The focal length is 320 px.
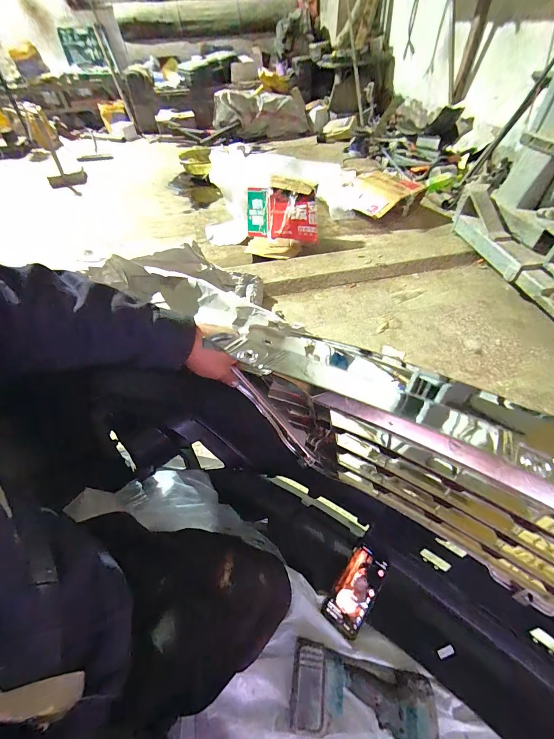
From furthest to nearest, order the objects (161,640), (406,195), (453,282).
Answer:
(406,195)
(453,282)
(161,640)

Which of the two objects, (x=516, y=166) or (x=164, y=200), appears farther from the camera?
(x=164, y=200)

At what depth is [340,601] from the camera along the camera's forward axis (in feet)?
2.062

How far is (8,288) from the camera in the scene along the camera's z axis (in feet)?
1.071

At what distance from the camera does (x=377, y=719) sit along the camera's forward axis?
513mm

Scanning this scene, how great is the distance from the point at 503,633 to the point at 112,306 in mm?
848

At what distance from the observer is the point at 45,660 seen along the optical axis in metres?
0.191

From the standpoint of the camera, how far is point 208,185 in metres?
2.066

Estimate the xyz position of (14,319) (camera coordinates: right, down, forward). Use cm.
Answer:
(-28.6, -5.5, 34.3)

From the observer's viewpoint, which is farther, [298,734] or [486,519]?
[298,734]

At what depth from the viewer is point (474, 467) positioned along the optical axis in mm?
379

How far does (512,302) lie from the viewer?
1.241 meters

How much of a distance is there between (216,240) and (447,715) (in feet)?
6.522

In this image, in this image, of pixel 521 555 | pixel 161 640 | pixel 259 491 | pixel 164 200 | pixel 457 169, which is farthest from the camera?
pixel 164 200

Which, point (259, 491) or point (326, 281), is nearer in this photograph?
point (259, 491)

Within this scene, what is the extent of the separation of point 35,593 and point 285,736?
1.860ft

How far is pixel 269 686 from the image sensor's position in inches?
22.24

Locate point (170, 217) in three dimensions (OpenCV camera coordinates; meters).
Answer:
(-0.665, -0.950, 1.964)

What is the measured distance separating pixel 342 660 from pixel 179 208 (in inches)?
91.38

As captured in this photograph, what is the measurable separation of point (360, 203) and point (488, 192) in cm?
60.8

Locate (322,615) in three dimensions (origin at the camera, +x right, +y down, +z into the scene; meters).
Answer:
(0.087, 0.474, 0.606)

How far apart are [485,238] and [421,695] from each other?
62.64 inches

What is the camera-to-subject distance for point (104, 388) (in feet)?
1.910
